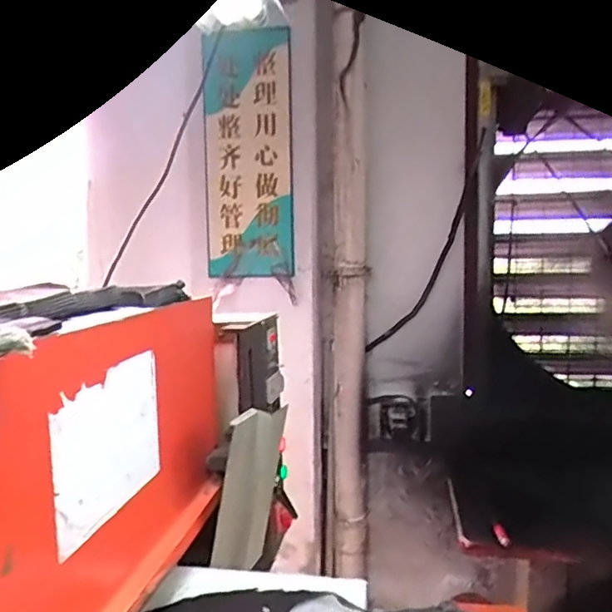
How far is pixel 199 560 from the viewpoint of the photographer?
0.903 meters

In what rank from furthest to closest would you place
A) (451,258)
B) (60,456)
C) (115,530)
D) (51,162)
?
(51,162) > (451,258) > (115,530) > (60,456)

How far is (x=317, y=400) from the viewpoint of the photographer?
201.8 centimetres

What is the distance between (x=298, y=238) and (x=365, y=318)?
0.364 meters

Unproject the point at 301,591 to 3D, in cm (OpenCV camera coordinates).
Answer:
(-0.6, 39.0, 81.5)

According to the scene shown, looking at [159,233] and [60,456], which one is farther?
[159,233]

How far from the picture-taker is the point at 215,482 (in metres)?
1.008

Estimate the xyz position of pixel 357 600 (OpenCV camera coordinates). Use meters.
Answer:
(0.070, 0.398, 0.806)

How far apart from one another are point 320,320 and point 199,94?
78.6 centimetres

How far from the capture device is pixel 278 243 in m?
1.800

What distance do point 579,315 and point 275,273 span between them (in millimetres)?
1007

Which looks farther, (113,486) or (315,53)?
(315,53)

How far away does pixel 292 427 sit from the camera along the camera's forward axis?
201.8 centimetres

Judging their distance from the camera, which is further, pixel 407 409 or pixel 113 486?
pixel 407 409

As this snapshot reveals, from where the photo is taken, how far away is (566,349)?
6.667 feet

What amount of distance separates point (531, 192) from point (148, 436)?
52.82 inches

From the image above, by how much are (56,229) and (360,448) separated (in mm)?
1378

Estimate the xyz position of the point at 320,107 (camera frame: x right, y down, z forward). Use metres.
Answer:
(0.041, -0.563, 1.695)

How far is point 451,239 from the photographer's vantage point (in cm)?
178.3

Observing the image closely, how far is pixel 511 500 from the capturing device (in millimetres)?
1633

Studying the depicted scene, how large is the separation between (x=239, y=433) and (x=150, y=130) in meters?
1.227

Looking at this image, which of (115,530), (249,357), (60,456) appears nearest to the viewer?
(60,456)

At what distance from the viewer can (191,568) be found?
88.8cm
